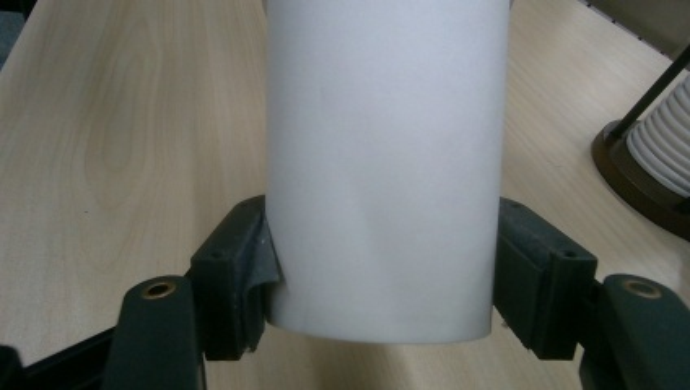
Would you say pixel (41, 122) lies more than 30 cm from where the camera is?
No
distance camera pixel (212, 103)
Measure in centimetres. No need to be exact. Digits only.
21
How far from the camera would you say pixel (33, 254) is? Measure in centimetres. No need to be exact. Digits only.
13
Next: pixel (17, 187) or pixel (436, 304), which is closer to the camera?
pixel (436, 304)
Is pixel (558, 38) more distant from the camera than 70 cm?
No
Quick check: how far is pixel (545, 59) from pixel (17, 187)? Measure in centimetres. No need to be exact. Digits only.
39
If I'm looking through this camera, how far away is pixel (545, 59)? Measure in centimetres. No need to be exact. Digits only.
33
